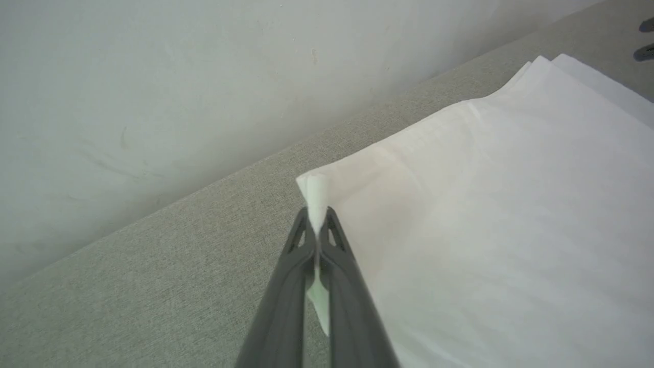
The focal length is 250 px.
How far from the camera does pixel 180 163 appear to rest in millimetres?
342

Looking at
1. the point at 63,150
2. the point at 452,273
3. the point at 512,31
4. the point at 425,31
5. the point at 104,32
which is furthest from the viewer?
the point at 512,31

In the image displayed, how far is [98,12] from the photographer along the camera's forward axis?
182mm

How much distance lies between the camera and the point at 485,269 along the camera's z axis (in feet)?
0.526

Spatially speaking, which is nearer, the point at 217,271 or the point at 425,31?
the point at 217,271

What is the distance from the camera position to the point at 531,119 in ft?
0.729

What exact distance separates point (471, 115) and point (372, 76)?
0.182m

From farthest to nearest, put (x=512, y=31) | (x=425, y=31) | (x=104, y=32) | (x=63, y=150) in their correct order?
1. (x=512, y=31)
2. (x=425, y=31)
3. (x=63, y=150)
4. (x=104, y=32)

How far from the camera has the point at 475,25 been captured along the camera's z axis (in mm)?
375

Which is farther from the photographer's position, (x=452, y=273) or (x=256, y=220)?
(x=256, y=220)

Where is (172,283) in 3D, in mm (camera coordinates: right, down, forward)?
(-112, 78, 183)

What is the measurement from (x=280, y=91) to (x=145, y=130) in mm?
163

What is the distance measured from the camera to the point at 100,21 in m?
0.187

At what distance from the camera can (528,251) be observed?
16.4 cm

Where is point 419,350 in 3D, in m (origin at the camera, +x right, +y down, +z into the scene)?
(0.054, 0.097, 0.139)

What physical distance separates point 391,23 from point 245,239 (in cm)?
30.2

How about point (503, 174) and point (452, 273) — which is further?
point (503, 174)

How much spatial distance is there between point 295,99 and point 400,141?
7.17 inches

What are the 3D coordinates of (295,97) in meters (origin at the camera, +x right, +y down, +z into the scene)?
(-0.040, -0.108, 0.337)

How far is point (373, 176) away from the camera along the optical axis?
0.648 feet

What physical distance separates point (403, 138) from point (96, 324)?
273 millimetres

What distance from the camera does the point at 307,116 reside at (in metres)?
0.376

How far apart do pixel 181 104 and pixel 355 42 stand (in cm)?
21.7
